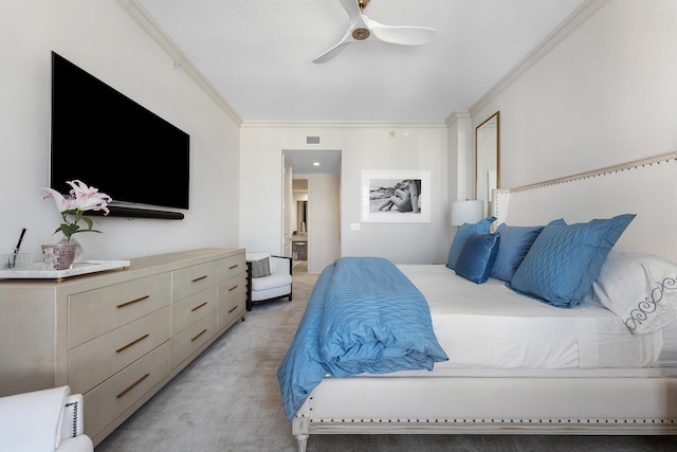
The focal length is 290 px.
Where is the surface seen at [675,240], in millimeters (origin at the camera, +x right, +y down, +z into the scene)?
(1721, 76, 1468)

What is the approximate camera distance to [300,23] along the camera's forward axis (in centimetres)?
230

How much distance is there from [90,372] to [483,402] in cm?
173

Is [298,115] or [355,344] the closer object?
[355,344]

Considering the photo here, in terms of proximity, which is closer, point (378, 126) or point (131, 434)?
point (131, 434)

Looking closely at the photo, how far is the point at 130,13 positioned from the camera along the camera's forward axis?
209 cm

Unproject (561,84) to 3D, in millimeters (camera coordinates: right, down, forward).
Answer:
(1830, -1165, 2361)

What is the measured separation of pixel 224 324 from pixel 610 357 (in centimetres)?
267

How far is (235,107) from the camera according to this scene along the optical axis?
3998mm

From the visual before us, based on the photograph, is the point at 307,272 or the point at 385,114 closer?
the point at 385,114

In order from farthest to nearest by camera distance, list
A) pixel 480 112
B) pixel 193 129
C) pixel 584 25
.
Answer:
pixel 480 112 > pixel 193 129 > pixel 584 25

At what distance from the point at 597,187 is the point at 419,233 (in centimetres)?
266

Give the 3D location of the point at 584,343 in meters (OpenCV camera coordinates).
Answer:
(1.15, 0.55, 1.34)

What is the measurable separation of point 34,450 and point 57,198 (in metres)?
0.95

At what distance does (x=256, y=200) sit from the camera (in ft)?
15.1

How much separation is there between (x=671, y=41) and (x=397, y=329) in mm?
2160

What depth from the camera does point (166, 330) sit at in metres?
1.78

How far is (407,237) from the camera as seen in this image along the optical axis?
15.0 feet

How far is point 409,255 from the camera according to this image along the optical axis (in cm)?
458

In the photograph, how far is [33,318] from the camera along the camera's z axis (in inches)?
42.6

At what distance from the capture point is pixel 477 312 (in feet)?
4.58

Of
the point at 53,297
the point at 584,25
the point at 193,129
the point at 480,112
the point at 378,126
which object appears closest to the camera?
the point at 53,297

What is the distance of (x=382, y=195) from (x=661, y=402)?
11.8 feet
